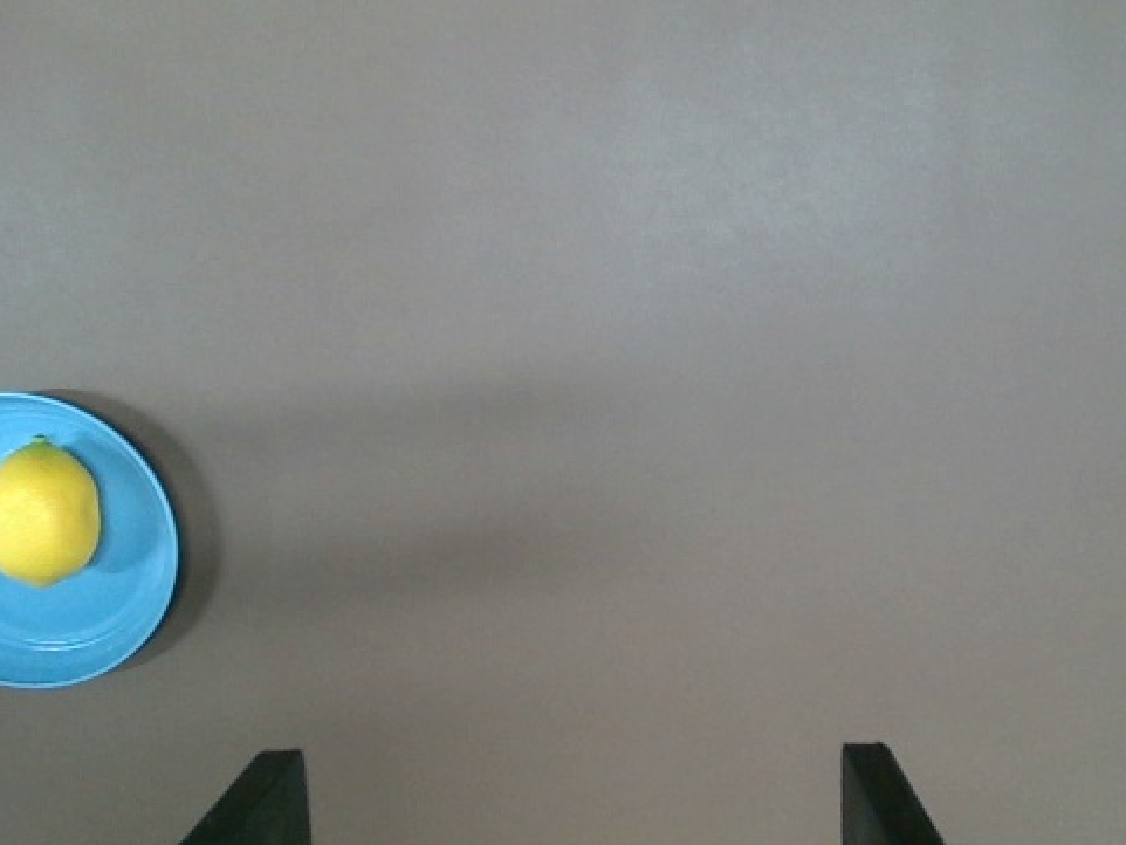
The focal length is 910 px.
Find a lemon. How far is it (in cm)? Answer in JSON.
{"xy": [38, 516], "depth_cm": 53.7}
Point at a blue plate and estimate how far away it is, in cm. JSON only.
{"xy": [118, 591], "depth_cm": 59.8}
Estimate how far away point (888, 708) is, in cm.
64.1
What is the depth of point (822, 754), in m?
0.646
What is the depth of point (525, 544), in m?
0.612
